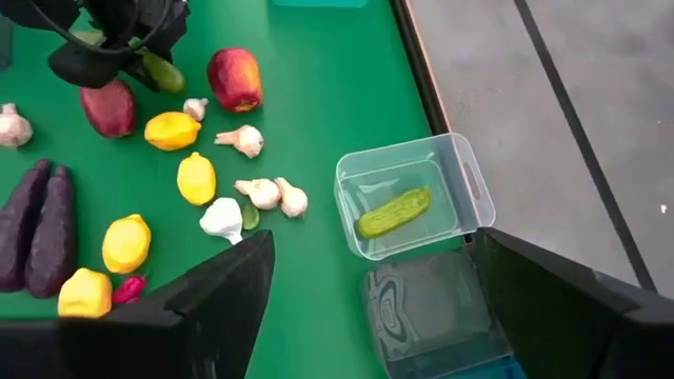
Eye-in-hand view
Measured point to point, the garlic bulb near column 260, row 190 and the dark purple eggplant near column 53, row 258 are 10.1 inches apart.
The garlic bulb near column 260, row 190 is approximately 1.5 inches in width.
From the image, the width of the red apple near column 235, row 82 is estimated at 2.8 inches.
In real life, the garlic bulb near column 260, row 190 is about 2.2 inches long.
Lengthwise, the dark purple eggplant near column 53, row 258 comes in at around 5.5 inches.
